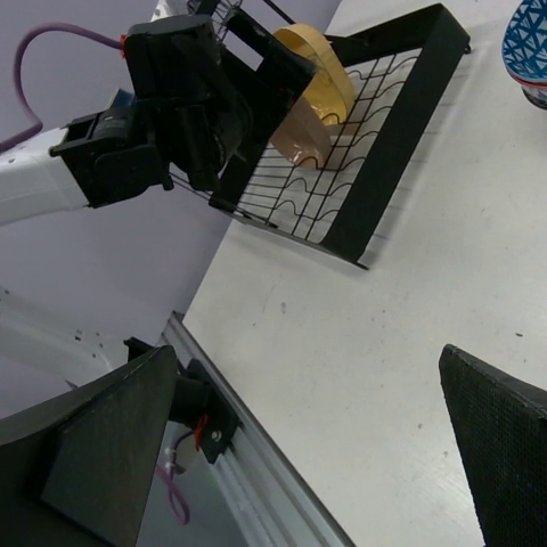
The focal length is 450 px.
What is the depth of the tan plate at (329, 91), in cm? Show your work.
True size: about 13.8 cm
Opposite edges: (291, 25), (345, 120)
Size in the image = sqrt((345 - 291)^2 + (120 - 25)^2) = 109 px
Distance = focal length * true size / size in the image = 450 * 13.8 / 109 = 57.0 cm
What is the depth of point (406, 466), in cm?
36.2
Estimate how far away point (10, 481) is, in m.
0.067
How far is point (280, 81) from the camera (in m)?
0.388
